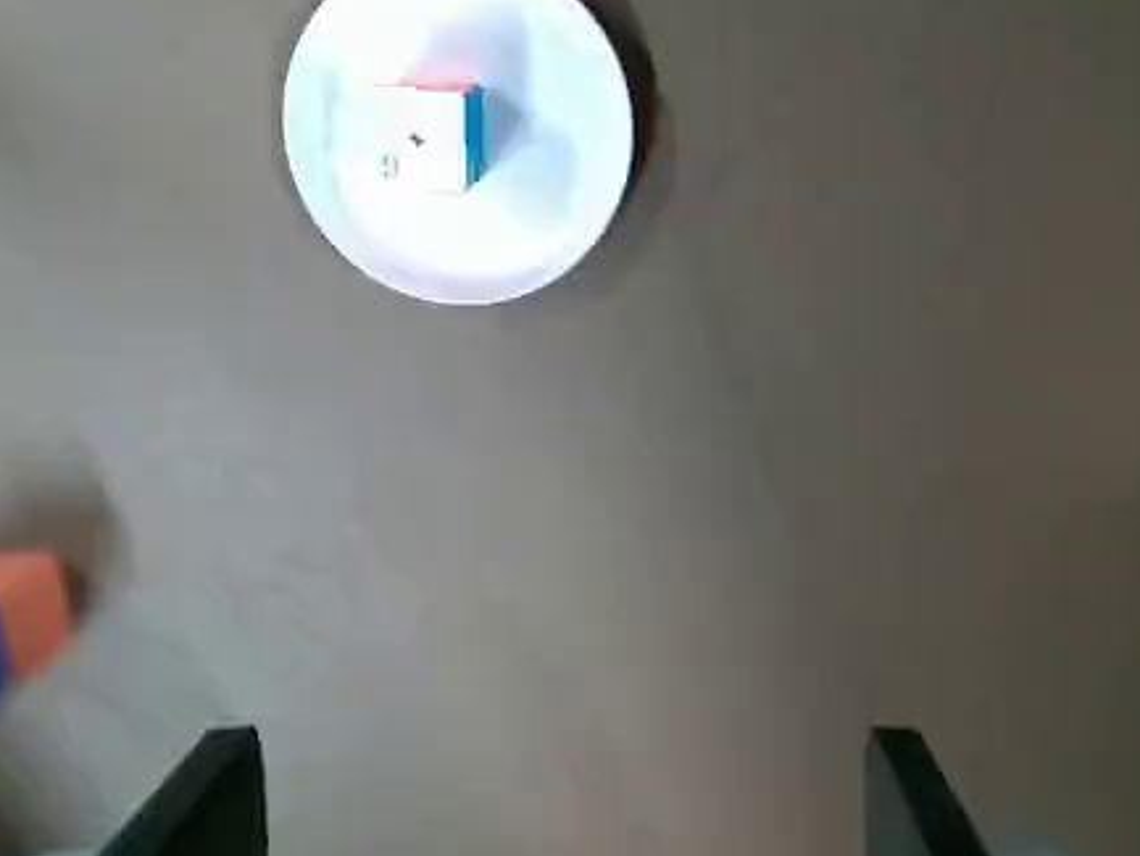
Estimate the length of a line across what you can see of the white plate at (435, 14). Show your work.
Actual span ≈ 18.1 cm
Edges: (285, 125), (633, 125)
Span in pixels = 633 - 285 = 348 px
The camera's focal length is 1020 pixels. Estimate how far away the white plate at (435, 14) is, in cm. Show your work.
Distance from the camera = focal length × actual span / span in pixels = 1020 × 18.1 / 348 = 53.1 cm
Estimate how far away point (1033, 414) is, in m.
0.58
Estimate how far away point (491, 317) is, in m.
0.57
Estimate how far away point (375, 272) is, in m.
0.56
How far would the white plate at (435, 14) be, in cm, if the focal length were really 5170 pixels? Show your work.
Distance from the camera = focal length × actual span / span in pixels = 5170 × 18.1 / 348 = 268.9 cm
